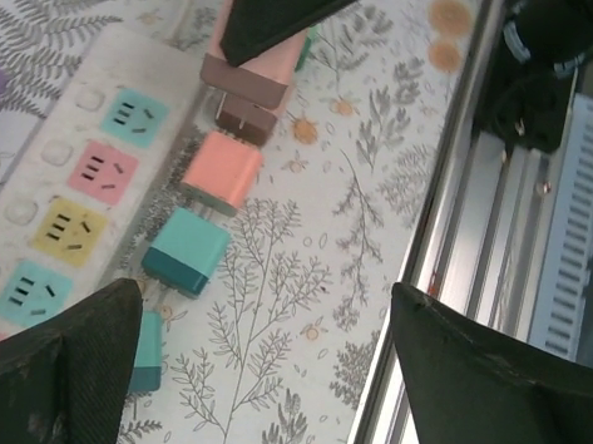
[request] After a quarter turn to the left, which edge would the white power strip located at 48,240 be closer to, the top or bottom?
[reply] Bottom
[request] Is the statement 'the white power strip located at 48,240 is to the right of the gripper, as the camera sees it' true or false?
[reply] False
